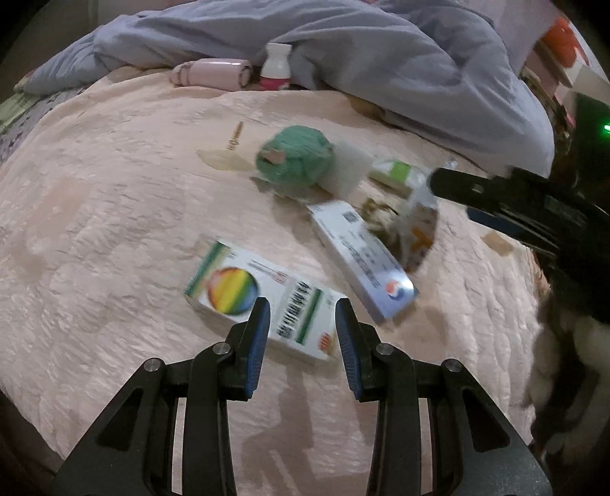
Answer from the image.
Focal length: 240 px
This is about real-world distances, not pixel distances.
[request] How long would a straight line from the spot at pixel (183, 64) to the spot at pixel (228, 97) be?
[reply] About 162 mm, straight-line.
[request] quick q: the spot at pixel (146, 82) under 200 mm from the cam?
[reply] no
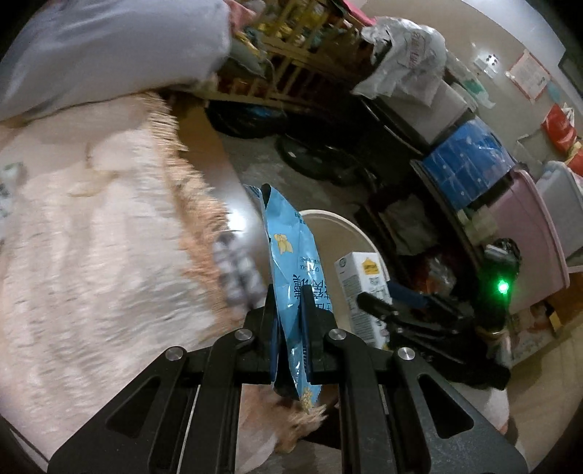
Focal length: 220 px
[request] How long would a straight line from the spot at pixel (238, 262) to the spot at pixel (450, 140) be?
[reply] About 993 mm, straight-line.
[request] quick q: the spot at pixel (270, 155) under 3000 mm from the cam?
[reply] yes
